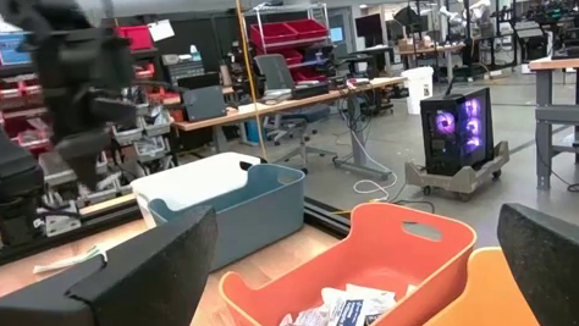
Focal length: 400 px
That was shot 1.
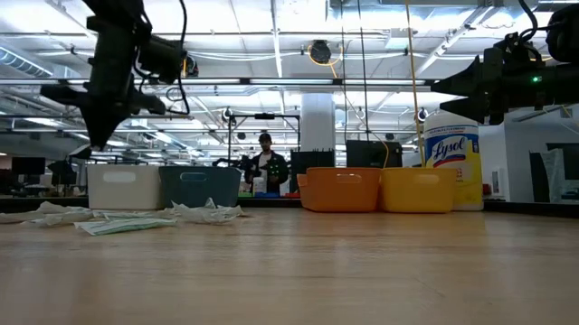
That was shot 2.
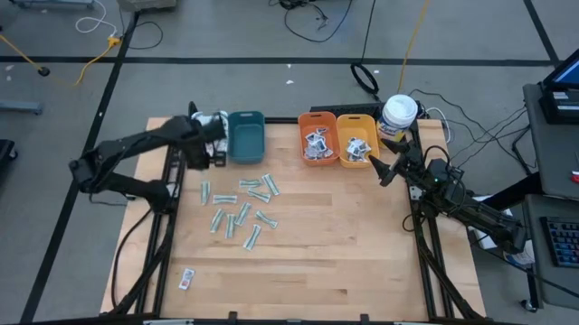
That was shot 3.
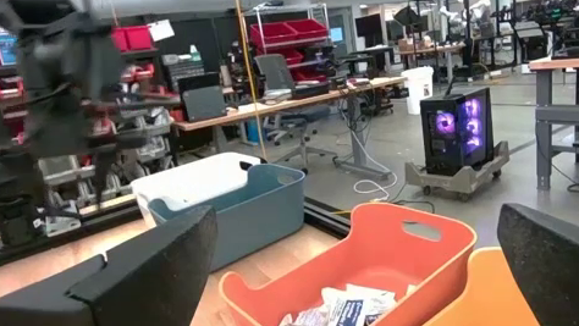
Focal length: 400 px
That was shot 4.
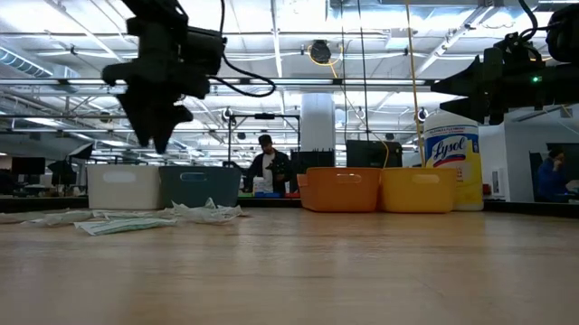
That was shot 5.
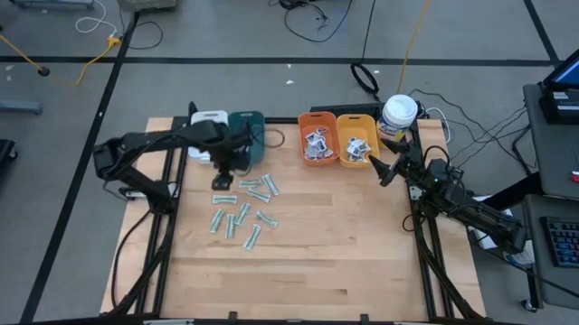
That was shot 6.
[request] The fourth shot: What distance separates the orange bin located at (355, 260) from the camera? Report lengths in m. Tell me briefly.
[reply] Its depth is about 0.44m.
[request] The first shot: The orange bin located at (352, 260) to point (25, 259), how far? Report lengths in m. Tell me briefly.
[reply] Close to 0.56m.
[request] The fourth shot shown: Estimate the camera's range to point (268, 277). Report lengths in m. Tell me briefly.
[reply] It's about 0.48m away.
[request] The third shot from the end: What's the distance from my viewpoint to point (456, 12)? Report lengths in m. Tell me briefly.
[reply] Somewhere near 4.76m.
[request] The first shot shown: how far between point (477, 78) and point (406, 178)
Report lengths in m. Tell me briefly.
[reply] They're about 2.80m apart.
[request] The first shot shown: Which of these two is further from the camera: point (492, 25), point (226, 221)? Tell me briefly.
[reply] Point (492, 25) is the more distant one.
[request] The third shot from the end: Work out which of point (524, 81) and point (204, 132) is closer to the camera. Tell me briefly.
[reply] Point (204, 132).
